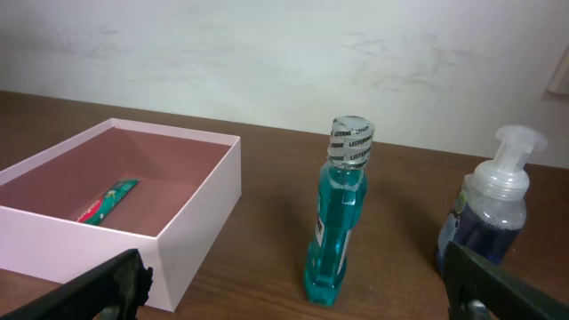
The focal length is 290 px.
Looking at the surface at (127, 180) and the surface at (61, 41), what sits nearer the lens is the surface at (127, 180).
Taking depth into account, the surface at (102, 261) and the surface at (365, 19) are 52.5 cm apart.
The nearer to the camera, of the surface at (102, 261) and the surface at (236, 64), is the surface at (102, 261).
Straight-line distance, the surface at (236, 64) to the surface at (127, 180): 31.9 cm.
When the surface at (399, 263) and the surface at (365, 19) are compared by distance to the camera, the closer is the surface at (399, 263).
